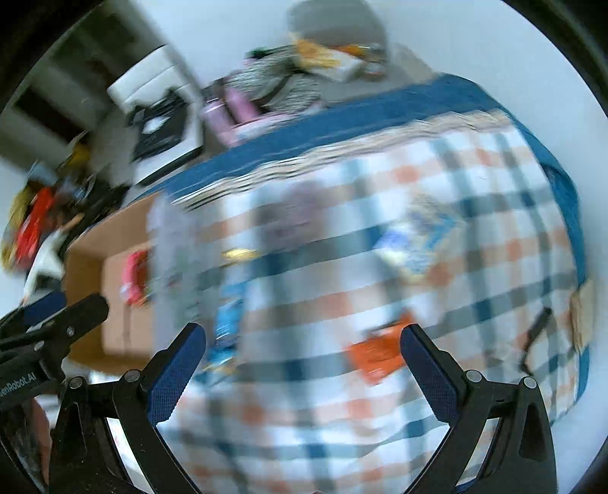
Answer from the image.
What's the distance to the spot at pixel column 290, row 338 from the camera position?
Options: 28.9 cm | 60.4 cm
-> 28.9 cm
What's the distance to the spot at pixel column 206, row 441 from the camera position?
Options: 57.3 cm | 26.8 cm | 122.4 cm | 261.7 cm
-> 26.8 cm
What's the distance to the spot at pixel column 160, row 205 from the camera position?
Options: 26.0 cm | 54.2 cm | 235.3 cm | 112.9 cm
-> 26.0 cm
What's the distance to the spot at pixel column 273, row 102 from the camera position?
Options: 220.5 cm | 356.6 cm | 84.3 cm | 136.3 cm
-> 84.3 cm
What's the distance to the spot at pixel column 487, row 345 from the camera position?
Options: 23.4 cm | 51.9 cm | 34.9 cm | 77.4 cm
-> 23.4 cm
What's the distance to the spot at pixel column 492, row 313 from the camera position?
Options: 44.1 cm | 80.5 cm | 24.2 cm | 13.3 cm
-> 24.2 cm
